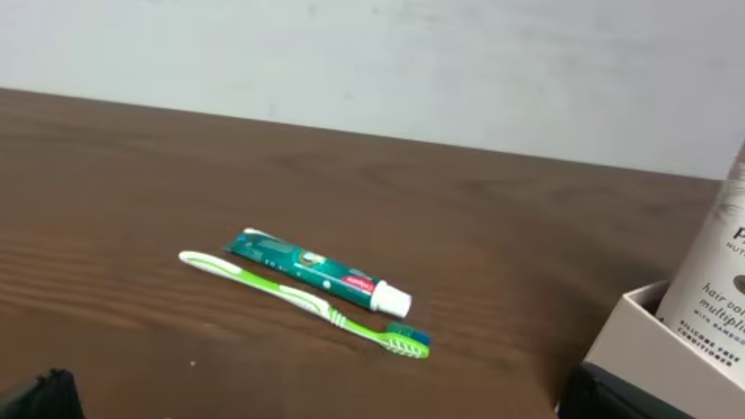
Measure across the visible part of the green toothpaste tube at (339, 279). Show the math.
Physical size ≈ 13.9 cm
Endpoints: (238, 237), (408, 308)
Size in the image = √((408 - 238)² + (308 - 237)²) = 184 px
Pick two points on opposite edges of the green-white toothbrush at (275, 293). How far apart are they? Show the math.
Physical size ≈ 18.2 cm
Endpoints: (181, 260), (428, 349)
Size in the image = √((428 - 181)² + (349 - 260)²) = 263 px
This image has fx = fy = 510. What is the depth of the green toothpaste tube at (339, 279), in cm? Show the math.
Depth = focal length · physical size / size in the image = 510 · 13.9 / 184 = 38.5 cm
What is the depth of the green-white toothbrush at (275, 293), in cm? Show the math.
Depth = focal length · physical size / size in the image = 510 · 18.2 / 263 = 35.3 cm
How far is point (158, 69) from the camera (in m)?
0.592
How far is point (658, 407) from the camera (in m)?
0.074
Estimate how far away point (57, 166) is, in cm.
47.1
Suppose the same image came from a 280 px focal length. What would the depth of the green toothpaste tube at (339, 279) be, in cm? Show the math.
Depth = focal length · physical size / size in the image = 280 · 13.9 / 184 = 21.2 cm
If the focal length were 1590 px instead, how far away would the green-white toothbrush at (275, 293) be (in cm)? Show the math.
Depth = focal length · physical size / size in the image = 1590 · 18.2 / 263 = 110.0 cm
